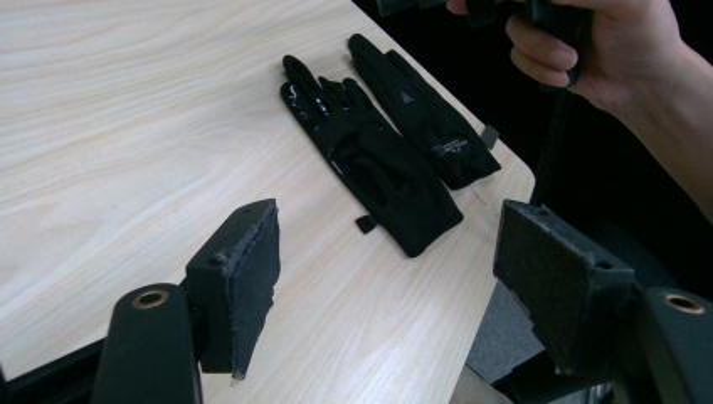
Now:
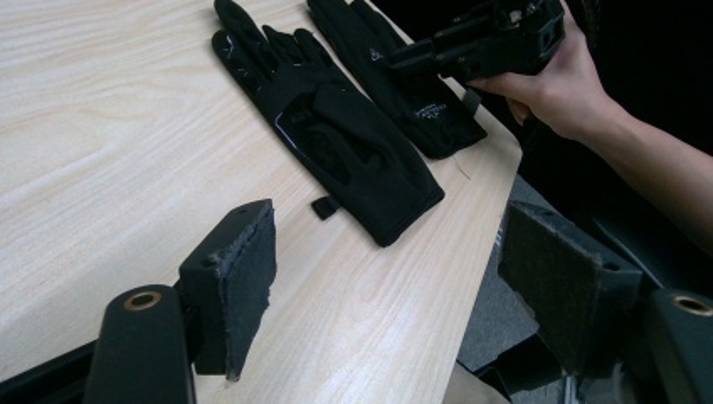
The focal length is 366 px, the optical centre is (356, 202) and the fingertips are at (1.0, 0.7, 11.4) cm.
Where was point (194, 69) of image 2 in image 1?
[267, 113]
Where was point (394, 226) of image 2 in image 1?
[421, 241]
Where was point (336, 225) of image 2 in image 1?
[375, 238]
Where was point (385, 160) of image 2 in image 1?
[414, 187]
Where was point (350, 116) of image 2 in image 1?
[387, 151]
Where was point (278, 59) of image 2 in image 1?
[330, 104]
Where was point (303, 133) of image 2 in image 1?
[349, 165]
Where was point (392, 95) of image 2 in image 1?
[421, 132]
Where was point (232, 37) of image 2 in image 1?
[296, 87]
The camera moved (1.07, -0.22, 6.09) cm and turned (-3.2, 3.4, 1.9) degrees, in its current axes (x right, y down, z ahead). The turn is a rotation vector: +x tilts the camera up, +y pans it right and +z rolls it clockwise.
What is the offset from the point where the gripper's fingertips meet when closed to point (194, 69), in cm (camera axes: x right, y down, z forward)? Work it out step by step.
Match in image 1: (267, 113)
Lens distortion: small
Corrected for the turn = (267, 113) rotated by (3.2, -3.4, -1.9) degrees = (239, 93)
Disparity in x = 239 - 194 = 45 px
Pixels from centre = 239 - 356 = -117 px
Depth = (focal length × move right - pixels from centre × move ahead) / disparity = (366 × 1.07 - (-117) × 6.09) / 45 = (391.62 - (-712.53)) / 45 = 1104.15 / 45 = 24.5 cm
Right of the camera = (x - centre x) × depth / focal length = (194 - 356) × 24.5 / 366 = -10.8 cm
Down from the camera = (y - centre y) × depth / focal length = (69 - 202) × 24.5 / 366 = -8.9 cm
Offset = (right, down, depth) - fingertips = (-10.8, -8.9, 24.5) - (1.0, 0.7, 11.4) = (-11.8, -9.6, 13.1) cm
Would the fingertips close on that exact spot? no
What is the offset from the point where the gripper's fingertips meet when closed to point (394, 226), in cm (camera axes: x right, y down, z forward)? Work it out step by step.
Match in image 1: (421, 241)
Lens distortion: small
Corrected for the turn = (421, 241) rotated by (3.2, -3.4, -1.9) degrees = (399, 218)
Disparity in y = 218 - 226 = -8 px, too small to triangulate
Depth by eye ≈ 23.8 cm
Right of the camera = (x - centre x) × depth / focal length = (394 - 356) × 23.8 / 366 = 2.5 cm
Down from the camera = (y - centre y) × depth / focal length = (226 - 202) × 23.8 / 366 = 1.6 cm
Offset = (right, down, depth) - fingertips = (2.5, 1.6, 23.8) - (1.0, 0.7, 11.4) = (1.5, 0.9, 12.4) cm
Would the fingertips close on that exact spot? no
